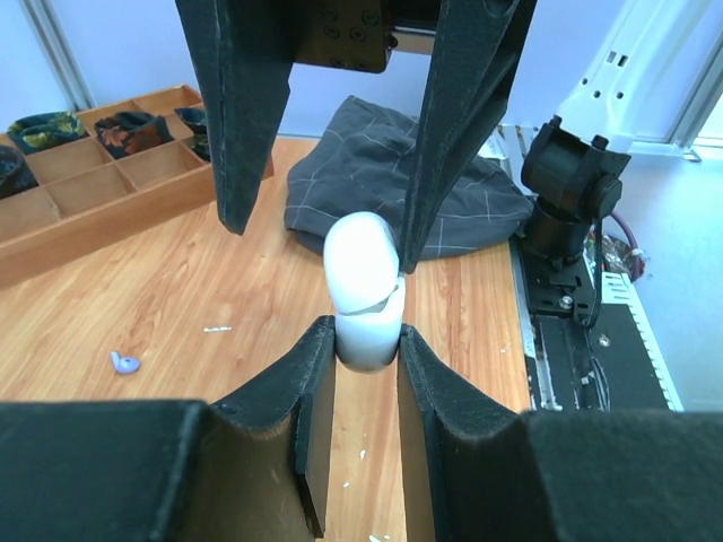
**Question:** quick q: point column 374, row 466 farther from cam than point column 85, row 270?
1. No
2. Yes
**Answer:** 1

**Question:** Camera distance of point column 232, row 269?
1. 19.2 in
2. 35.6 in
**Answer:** 1

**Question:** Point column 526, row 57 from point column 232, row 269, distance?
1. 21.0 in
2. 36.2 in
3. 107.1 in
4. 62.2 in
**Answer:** 1

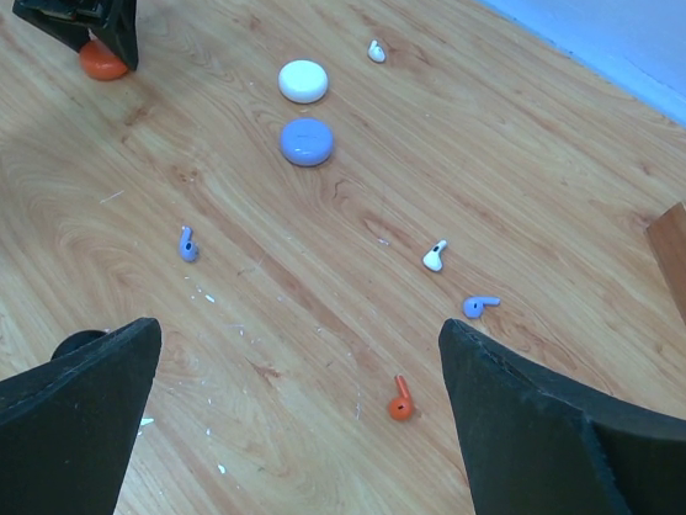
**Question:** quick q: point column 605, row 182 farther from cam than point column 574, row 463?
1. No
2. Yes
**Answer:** 2

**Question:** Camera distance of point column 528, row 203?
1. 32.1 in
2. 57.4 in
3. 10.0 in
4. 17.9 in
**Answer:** 4

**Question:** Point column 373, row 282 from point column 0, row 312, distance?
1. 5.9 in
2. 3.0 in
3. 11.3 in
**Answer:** 3

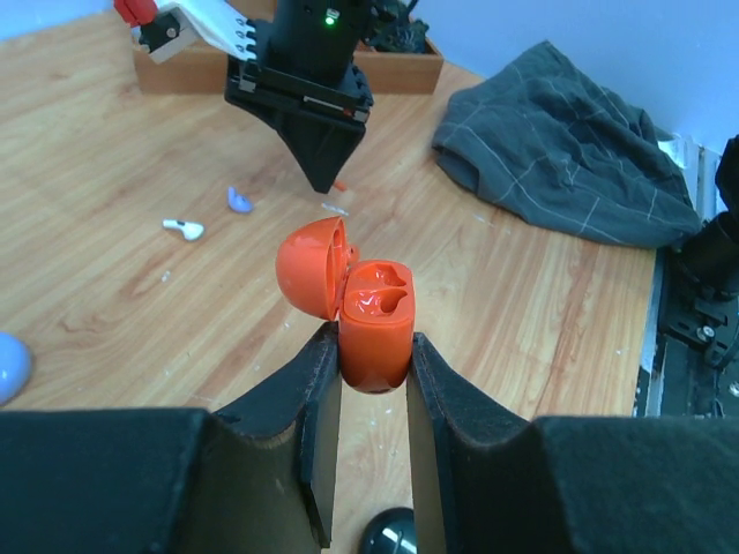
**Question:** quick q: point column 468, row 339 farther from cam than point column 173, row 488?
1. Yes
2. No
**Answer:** 1

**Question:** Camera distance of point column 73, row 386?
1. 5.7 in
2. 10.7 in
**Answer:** 2

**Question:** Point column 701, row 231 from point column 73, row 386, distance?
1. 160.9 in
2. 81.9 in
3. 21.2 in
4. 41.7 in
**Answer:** 3

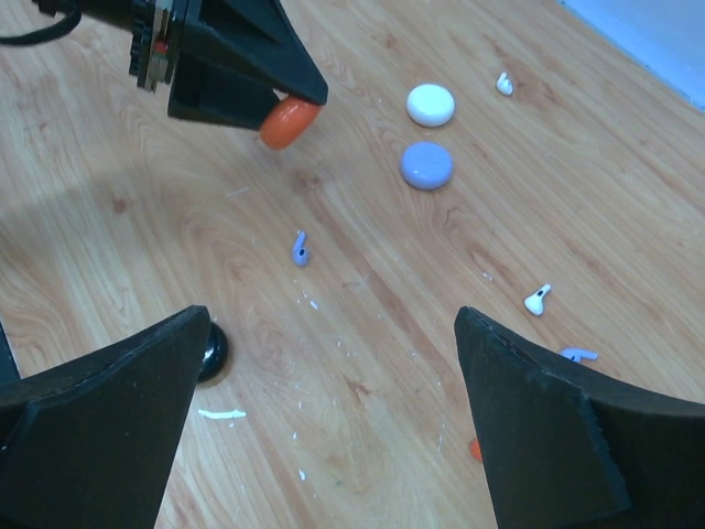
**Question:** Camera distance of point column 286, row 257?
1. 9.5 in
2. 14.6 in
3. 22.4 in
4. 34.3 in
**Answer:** 2

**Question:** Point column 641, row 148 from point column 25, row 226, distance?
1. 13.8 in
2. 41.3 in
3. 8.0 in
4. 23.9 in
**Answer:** 4

